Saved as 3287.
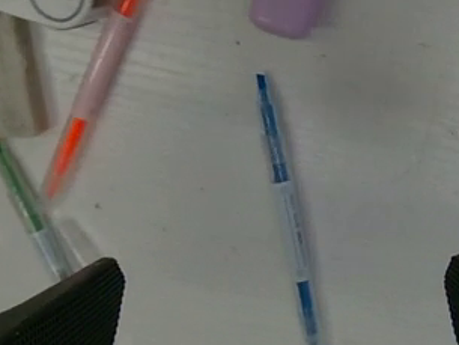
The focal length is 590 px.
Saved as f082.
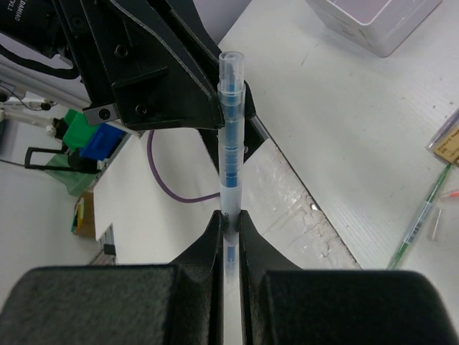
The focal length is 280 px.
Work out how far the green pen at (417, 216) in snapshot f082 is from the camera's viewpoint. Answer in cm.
I'd estimate 29.5 centimeters.
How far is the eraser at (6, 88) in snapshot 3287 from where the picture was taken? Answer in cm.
Roughly 25.2 centimeters.
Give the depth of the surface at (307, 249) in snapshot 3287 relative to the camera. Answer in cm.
Looks like 26.3 centimeters.
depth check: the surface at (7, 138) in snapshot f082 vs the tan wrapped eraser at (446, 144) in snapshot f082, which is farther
The surface at (7, 138) in snapshot f082 sits farther back.
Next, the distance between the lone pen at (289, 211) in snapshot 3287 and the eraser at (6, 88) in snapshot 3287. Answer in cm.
About 12.8 centimeters, straight-line.
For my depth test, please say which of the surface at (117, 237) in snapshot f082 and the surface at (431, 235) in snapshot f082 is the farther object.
the surface at (117, 237) in snapshot f082
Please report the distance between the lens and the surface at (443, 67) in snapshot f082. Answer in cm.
31.8 centimeters, roughly.
